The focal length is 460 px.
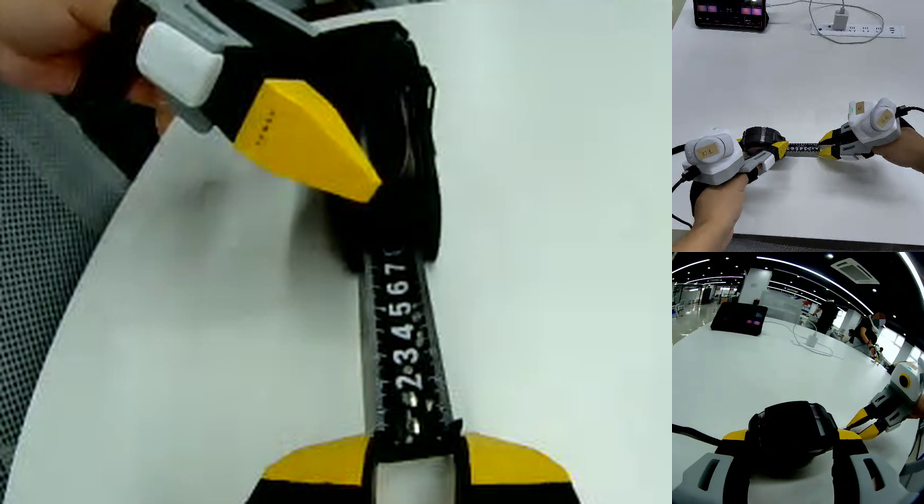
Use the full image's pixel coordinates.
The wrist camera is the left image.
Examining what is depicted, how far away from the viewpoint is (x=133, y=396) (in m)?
0.17

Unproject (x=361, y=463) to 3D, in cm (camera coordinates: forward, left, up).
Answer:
(9.2, -0.4, -4.6)

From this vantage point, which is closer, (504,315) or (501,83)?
(504,315)

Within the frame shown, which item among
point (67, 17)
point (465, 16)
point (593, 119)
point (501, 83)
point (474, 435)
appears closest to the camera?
point (474, 435)

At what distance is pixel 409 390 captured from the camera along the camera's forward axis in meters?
0.12

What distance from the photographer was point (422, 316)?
0.480 feet

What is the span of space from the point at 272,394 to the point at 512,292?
97 mm

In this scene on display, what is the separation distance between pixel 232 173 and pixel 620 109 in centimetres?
24.1

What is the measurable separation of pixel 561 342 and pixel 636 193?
0.313ft

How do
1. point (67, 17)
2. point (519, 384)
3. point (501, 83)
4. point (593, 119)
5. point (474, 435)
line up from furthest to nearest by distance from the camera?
point (501, 83)
point (593, 119)
point (67, 17)
point (519, 384)
point (474, 435)

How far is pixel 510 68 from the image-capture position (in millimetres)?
289

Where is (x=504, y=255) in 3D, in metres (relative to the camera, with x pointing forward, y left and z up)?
(0.178, -0.068, -0.002)

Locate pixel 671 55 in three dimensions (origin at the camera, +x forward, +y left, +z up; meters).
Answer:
(0.271, -0.266, 0.157)

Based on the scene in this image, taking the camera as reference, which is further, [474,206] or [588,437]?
[474,206]

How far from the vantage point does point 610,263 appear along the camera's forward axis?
0.16m

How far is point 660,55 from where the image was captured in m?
0.27

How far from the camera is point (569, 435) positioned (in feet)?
0.40

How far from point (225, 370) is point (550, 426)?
0.12 meters

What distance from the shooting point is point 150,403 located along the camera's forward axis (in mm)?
166

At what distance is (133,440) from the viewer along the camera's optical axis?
156mm

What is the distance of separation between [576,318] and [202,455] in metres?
0.14

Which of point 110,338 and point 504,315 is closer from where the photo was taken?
point 504,315

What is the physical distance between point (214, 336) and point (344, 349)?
5.6 cm
